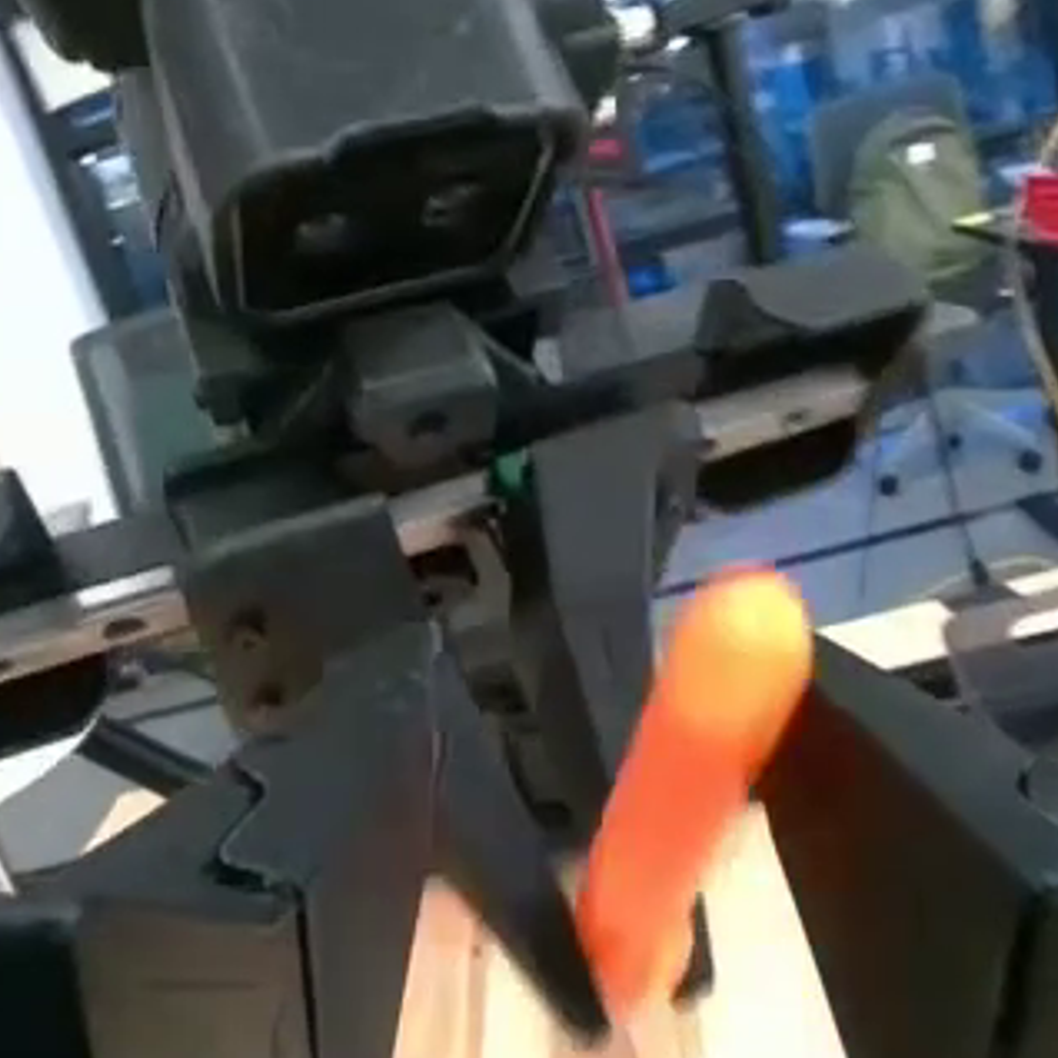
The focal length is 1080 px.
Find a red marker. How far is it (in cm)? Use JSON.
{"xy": [736, 663], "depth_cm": 8.9}
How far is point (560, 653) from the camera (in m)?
0.159
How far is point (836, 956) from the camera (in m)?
0.085
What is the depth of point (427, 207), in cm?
14.7
